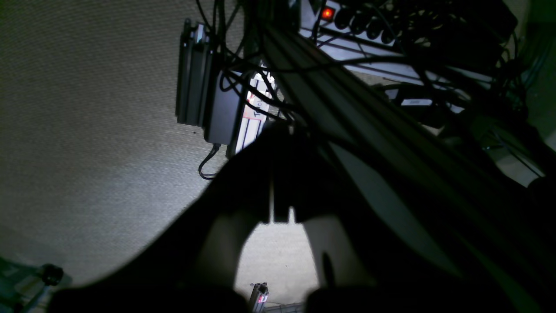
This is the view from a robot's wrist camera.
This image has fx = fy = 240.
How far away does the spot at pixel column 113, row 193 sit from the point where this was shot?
around 67.6 centimeters
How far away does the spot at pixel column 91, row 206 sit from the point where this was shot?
around 68.7 centimeters
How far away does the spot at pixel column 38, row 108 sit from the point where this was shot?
around 49.8 centimeters
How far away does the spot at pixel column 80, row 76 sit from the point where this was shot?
around 47.9 centimeters
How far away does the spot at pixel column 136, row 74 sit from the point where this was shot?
around 49.9 centimeters
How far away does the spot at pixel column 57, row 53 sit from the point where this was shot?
around 44.5 centimeters
